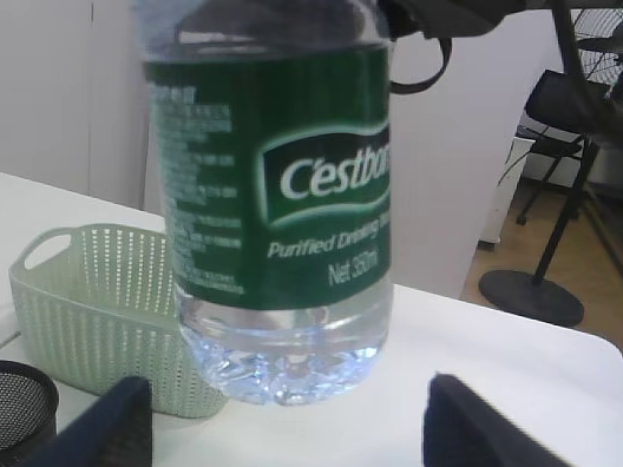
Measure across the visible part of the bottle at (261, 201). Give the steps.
Physical span ≈ 5.3 cm
Edge pixels: (164, 203), (390, 200)
Span in pixels = √((390 − 164)² + (203 − 200)²) = 226 px
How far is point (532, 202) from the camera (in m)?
3.61
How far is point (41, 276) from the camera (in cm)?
51.7
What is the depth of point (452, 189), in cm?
169.6
